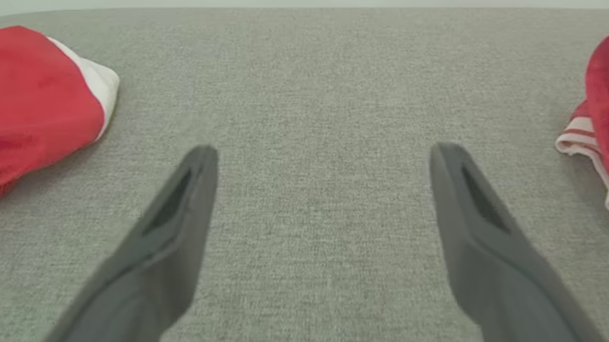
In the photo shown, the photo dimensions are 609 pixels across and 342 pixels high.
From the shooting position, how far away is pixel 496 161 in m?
0.257

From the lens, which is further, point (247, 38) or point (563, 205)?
point (247, 38)

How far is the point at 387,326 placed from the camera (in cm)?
19.6

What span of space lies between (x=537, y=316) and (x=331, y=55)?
29.8 cm

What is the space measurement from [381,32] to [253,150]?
174 mm

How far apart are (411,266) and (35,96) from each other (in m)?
0.202

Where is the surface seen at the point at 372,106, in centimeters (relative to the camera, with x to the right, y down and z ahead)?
(3.9, -3.7, 29.7)

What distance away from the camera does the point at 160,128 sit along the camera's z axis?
0.947 feet

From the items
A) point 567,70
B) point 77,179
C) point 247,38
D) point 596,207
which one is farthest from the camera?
point 247,38

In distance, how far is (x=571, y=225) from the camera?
0.225m

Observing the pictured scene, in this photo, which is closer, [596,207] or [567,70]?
[596,207]

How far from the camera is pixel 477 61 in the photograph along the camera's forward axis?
1.108 ft

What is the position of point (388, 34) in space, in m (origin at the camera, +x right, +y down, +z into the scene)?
(0.063, -0.103, 0.386)

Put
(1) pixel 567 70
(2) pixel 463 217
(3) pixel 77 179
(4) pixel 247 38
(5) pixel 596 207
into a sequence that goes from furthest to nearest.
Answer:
(4) pixel 247 38 > (1) pixel 567 70 > (3) pixel 77 179 > (5) pixel 596 207 > (2) pixel 463 217

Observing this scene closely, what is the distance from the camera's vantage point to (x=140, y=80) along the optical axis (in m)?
0.335

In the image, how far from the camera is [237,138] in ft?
0.915

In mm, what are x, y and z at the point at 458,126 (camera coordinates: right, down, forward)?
(83, -25, 279)

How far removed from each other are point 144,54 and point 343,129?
0.561 ft

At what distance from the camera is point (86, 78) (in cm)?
29.2

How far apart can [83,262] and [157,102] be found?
12.0 cm

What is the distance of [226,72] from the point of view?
336 millimetres

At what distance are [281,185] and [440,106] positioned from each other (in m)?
0.107

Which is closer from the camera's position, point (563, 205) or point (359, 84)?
point (563, 205)
